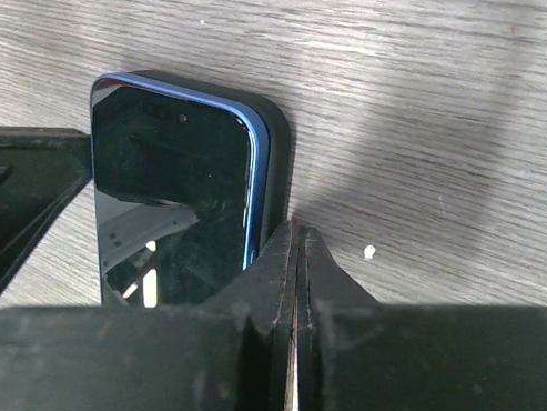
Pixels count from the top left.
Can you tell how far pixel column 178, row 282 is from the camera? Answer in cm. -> 16.2
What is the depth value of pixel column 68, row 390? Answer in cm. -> 3.2
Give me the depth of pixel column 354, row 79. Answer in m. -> 0.125
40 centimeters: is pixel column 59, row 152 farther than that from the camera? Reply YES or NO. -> NO
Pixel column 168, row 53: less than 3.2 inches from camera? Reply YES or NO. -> NO
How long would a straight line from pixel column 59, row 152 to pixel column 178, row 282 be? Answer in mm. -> 63
